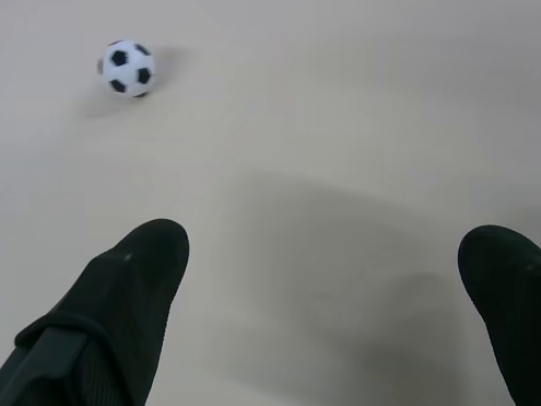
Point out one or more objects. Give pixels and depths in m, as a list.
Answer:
- ball (126, 67): 0.198 m

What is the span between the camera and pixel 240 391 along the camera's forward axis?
0.109 m

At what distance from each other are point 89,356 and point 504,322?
0.072 meters

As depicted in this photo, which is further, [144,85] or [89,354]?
[144,85]

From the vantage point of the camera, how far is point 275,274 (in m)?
0.130

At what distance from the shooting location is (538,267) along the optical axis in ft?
0.233

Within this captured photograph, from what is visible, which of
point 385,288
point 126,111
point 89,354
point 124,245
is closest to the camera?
point 89,354

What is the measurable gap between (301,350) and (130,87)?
143 millimetres

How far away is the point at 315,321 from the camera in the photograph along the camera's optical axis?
11.9cm

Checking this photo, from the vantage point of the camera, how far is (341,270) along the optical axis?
125 millimetres

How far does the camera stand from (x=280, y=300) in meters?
0.125

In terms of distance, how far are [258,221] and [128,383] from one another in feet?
0.263

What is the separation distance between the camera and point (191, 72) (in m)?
0.202

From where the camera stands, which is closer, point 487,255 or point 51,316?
point 51,316

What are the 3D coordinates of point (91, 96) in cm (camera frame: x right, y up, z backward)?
(-8.6, 5.1, -21.5)

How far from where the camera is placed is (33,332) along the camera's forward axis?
6.3cm

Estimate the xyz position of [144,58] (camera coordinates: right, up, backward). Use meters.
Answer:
(-0.056, 0.065, -0.200)
